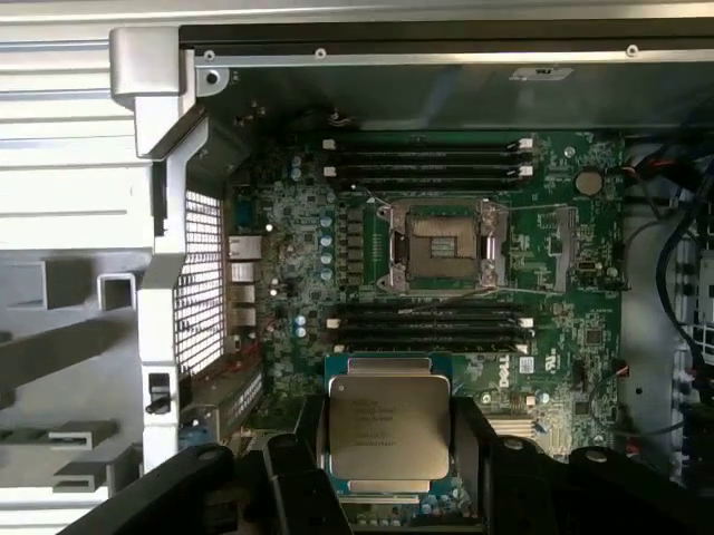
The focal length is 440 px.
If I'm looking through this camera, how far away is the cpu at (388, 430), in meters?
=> 0.14
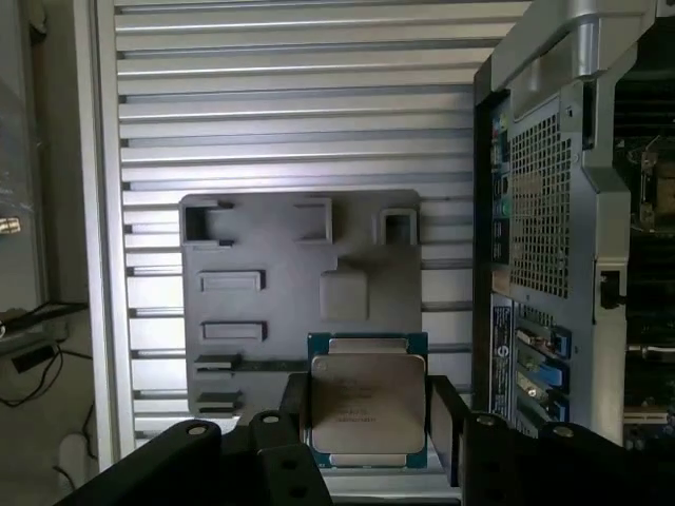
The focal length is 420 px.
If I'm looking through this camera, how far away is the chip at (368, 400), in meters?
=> 0.14
